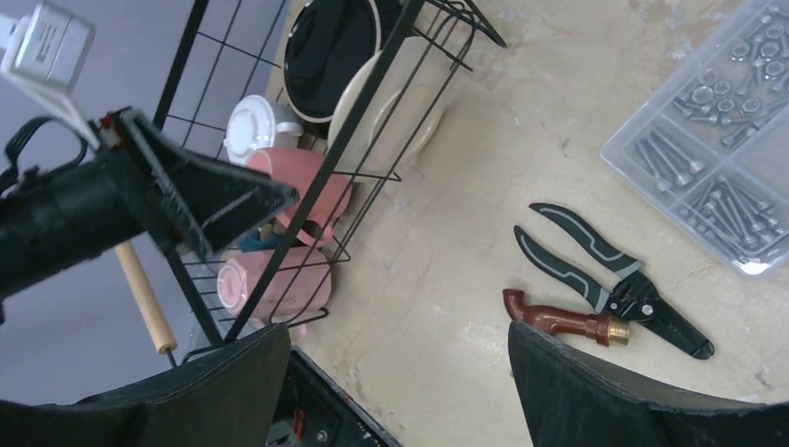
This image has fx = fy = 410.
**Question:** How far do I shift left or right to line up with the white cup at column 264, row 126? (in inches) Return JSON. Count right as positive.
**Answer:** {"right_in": -6.6}

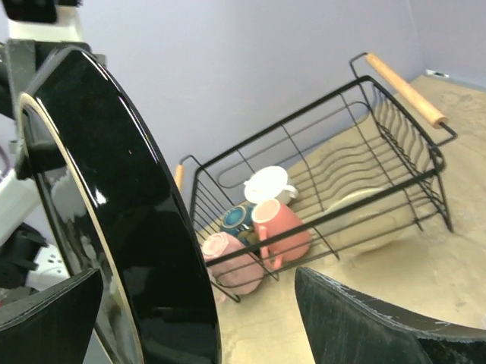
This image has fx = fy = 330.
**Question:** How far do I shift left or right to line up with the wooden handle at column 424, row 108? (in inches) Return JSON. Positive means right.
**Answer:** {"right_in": 12.0}

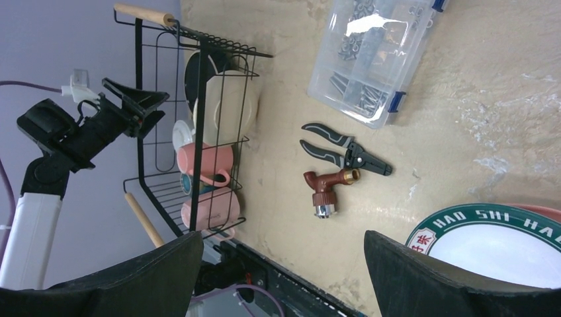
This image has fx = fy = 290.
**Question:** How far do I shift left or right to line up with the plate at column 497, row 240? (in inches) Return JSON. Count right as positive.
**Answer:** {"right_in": 8.9}

